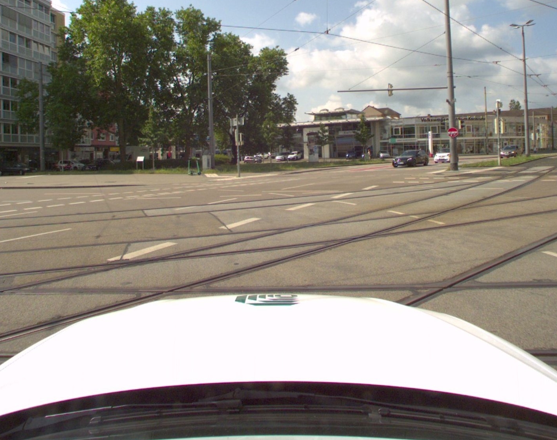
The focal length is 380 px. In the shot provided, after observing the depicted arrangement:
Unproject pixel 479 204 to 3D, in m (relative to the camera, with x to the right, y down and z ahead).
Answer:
(5.27, -0.46, 10.36)

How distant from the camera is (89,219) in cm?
973

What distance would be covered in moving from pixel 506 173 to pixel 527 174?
2.99 ft

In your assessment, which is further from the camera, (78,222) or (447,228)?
(78,222)

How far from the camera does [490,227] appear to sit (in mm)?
7306

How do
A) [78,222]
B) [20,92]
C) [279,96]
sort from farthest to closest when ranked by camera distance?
[279,96] → [20,92] → [78,222]

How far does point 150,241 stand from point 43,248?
1778 mm

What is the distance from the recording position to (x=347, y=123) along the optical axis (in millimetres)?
71668

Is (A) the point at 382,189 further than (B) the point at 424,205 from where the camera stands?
Yes

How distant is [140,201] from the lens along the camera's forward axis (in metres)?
13.1

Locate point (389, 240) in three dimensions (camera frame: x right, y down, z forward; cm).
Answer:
(184, 30, 659)

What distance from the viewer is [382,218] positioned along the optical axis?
8.60 meters

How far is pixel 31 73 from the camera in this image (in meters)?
44.2

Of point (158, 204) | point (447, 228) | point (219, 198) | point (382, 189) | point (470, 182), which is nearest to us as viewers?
point (447, 228)

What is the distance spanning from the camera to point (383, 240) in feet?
21.5

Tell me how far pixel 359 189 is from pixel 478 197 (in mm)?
4426

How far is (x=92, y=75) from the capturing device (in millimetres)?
36309

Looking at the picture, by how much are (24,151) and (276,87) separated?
120 feet

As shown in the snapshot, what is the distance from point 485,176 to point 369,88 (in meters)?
11.0

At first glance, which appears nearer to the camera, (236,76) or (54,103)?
(54,103)

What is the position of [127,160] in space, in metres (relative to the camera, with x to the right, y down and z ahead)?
(-19.80, -7.58, 48.29)

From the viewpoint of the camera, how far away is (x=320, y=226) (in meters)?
7.96

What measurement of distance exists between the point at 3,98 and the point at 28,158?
27.6 feet
